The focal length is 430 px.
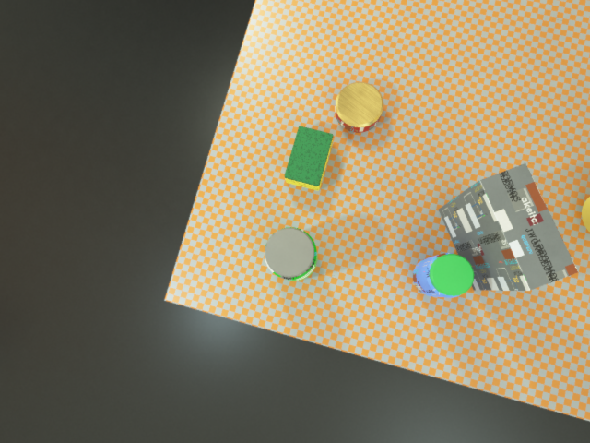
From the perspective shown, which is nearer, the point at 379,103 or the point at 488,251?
the point at 488,251

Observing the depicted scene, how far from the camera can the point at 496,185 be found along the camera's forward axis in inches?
21.54

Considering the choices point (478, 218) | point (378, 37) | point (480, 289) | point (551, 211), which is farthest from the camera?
point (378, 37)

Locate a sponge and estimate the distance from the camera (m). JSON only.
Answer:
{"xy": [309, 158], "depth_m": 0.738}

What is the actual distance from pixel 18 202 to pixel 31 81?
0.457m

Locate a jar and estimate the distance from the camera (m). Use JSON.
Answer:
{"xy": [290, 254], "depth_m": 0.638}

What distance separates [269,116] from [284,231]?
0.261 meters

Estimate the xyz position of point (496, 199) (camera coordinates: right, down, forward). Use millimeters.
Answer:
(257, -28, 544)

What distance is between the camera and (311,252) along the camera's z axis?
636 millimetres

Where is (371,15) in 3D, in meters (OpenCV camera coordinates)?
(0.145, -0.393, 0.815)

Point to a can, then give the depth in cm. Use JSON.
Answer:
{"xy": [359, 107], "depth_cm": 75.0}

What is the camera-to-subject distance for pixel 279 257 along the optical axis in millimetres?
638

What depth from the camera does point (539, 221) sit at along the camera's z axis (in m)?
0.536

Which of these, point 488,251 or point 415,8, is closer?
point 488,251

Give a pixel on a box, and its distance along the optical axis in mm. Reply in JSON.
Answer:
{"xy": [507, 233], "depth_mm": 537}

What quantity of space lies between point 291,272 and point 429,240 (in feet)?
0.866

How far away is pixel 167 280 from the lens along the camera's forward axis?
1.432 meters

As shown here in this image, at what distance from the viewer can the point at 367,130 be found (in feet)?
2.532

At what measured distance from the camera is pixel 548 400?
0.688 m

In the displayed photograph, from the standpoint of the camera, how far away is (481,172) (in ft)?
2.471

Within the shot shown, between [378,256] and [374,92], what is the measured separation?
287mm
